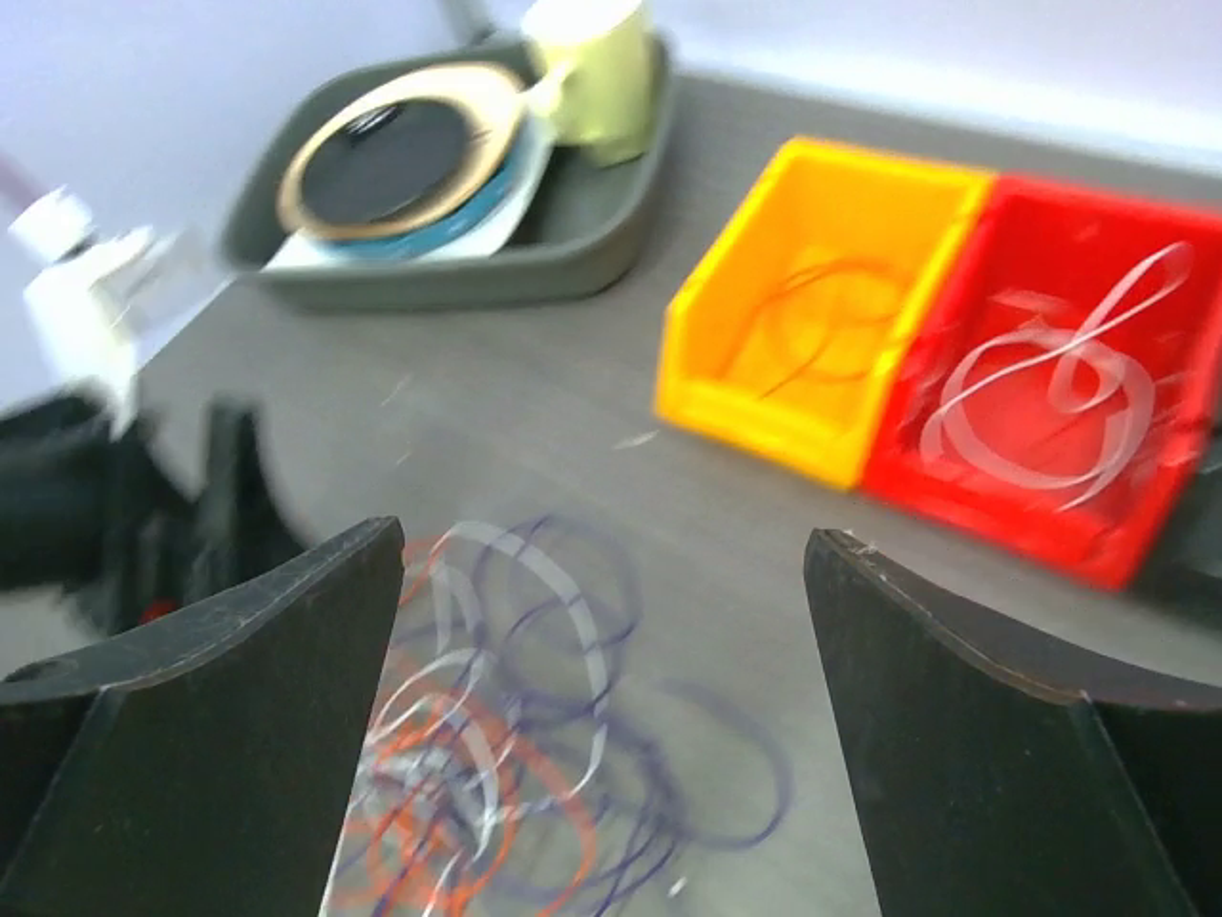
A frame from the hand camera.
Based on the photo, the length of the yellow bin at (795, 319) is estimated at 186 mm.
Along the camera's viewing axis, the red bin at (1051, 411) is 396 mm out.
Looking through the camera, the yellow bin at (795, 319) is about 473 mm away.
